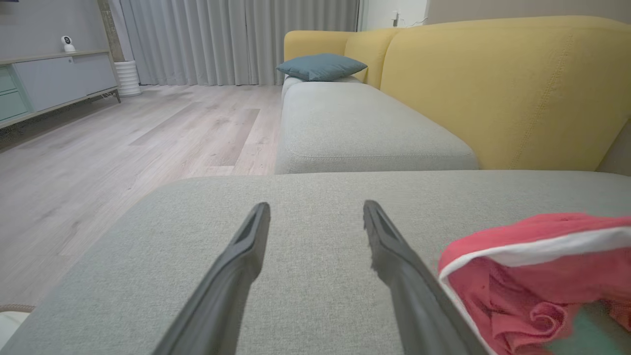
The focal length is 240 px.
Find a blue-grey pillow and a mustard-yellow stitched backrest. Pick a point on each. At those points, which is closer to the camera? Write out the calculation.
Blue-grey pillow: at (320, 66), depth ≈ 156.8 cm
Mustard-yellow stitched backrest: at (493, 83), depth ≈ 65.5 cm
Comparison: 65.5 < 156.8
Answer: mustard-yellow stitched backrest
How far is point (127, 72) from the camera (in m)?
2.567
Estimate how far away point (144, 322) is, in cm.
20.7
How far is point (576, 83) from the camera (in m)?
0.500
